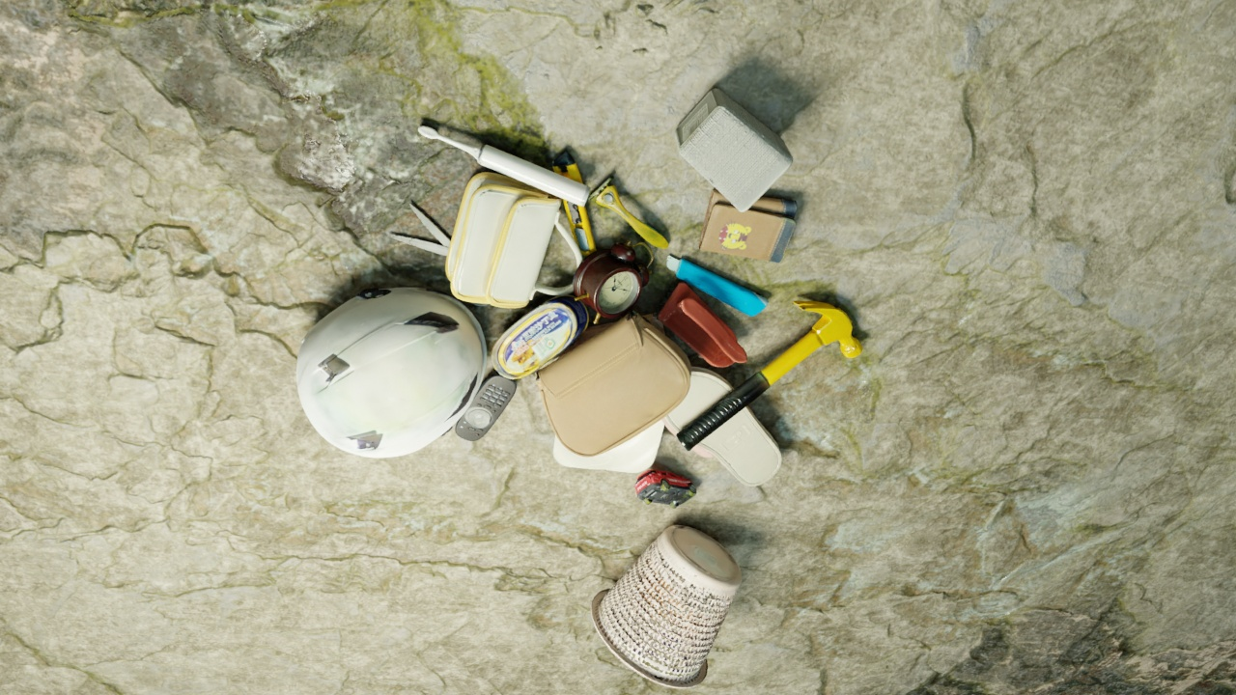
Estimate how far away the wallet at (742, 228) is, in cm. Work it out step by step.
Edge pixels: (705, 217), (793, 231)
Actual size across the line of sight: about 11.8 cm
Size in the image = sqrt((793 - 705)^2 + (231 - 217)^2) = 89 px
Focal length: about 890 px
Depth = focal length * actual size / size in the image = 890 * 11.8 / 89 = 118.0 cm
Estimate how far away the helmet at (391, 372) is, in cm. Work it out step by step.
Edge pixels: (296, 372), (485, 372)
Actual size across the line of sight: about 24.9 cm
Size in the image = 485 - 296 = 189 px
Depth = focal length * actual size / size in the image = 890 * 24.9 / 189 = 117.3 cm
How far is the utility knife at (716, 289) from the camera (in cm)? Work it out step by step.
Edge pixels: (666, 259), (763, 310)
Actual size across the line of sight: about 15.1 cm
Size in the image = sqrt((763 - 666)^2 + (310 - 259)^2) = 110 px
Depth = focal length * actual size / size in the image = 890 * 15.1 / 110 = 122.2 cm
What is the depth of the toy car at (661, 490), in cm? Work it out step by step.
Edge pixels: (635, 483), (695, 493)
Actual size across the line of sight: about 9.8 cm
Size in the image = sqrt((695 - 635)^2 + (493 - 483)^2) = 61 px
Depth = focal length * actual size / size in the image = 890 * 9.8 / 61 = 143.0 cm
